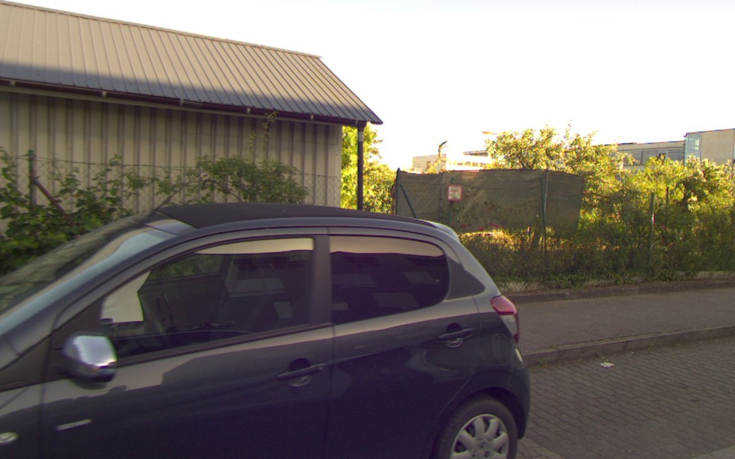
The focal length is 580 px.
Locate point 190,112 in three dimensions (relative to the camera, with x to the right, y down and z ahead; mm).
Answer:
(-2058, -1306, 6762)

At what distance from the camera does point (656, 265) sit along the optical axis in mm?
9853

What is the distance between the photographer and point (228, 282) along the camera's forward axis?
358 centimetres

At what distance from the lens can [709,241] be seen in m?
10.4

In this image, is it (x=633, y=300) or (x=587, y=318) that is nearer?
(x=587, y=318)

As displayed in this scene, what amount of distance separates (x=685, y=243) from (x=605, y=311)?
377cm

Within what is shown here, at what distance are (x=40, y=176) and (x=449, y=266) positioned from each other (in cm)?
494

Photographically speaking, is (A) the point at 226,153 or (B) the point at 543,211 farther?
(B) the point at 543,211

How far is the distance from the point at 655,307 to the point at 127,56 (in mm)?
7240

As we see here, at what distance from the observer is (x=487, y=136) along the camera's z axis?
475 inches

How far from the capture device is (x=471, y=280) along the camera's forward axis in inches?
118

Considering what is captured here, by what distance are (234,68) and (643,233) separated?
23.1 feet

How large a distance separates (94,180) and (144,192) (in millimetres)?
841

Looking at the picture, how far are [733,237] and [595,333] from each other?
6.95 metres

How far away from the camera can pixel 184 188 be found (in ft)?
22.1

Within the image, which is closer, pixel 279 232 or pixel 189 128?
pixel 279 232

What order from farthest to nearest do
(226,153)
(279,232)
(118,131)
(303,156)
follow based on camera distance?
(303,156)
(226,153)
(118,131)
(279,232)

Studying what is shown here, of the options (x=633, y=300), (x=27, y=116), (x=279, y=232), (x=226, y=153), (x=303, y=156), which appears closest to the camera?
(x=279, y=232)

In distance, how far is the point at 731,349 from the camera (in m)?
6.26

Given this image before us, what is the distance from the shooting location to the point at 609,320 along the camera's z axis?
22.1 feet

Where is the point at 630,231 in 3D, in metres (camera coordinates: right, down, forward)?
(4.35, 0.04, 9.48)

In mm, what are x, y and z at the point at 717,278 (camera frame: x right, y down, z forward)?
(6245, 850, 10228)

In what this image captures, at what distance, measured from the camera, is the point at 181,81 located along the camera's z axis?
6.53m
